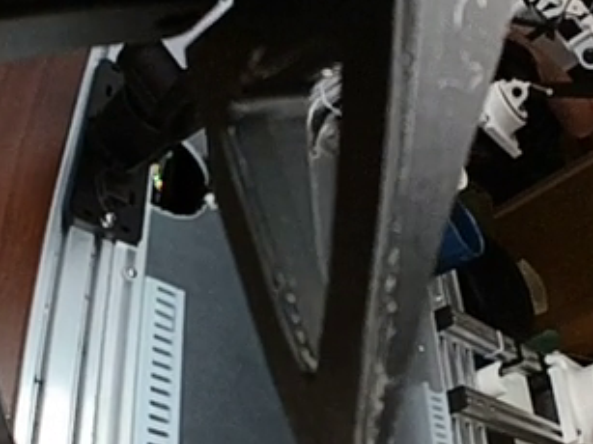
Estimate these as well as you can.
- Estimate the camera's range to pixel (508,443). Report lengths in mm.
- around 884mm
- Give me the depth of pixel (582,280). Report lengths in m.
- around 2.504m
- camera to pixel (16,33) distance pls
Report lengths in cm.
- around 8.7cm
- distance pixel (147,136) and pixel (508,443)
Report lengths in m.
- around 0.693m
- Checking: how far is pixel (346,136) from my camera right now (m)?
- around 0.075m
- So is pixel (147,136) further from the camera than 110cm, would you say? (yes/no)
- no
